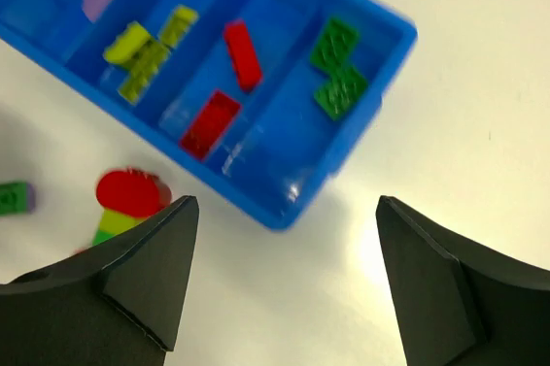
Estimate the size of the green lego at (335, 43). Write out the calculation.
Real size ≈ 4.8 cm
Endpoints: (321, 68), (347, 24)
Size in pixels = √((347 - 321)² + (68 - 24)²) = 51 px
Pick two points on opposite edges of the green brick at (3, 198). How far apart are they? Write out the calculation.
Real size ≈ 2.8 cm
Endpoints: (1, 184), (5, 213)
Size in pixels = √((5 - 1)² + (213 - 184)²) = 29 px
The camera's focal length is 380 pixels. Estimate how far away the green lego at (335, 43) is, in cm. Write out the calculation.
Distance = focal length · real size / size in pixels = 380 · 4.8 / 51 = 35.8 cm
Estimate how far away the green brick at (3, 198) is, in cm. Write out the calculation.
Distance = focal length · real size / size in pixels = 380 · 2.8 / 29 = 36.7 cm
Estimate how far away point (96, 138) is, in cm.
39.2
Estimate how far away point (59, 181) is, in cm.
38.7
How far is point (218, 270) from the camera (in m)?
0.36
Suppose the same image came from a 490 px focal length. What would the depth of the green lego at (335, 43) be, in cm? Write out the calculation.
Distance = focal length · real size / size in pixels = 490 · 4.8 / 51 = 46.1 cm
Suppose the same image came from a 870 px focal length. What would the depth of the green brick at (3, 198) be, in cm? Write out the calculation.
Distance = focal length · real size / size in pixels = 870 · 2.8 / 29 = 84.0 cm
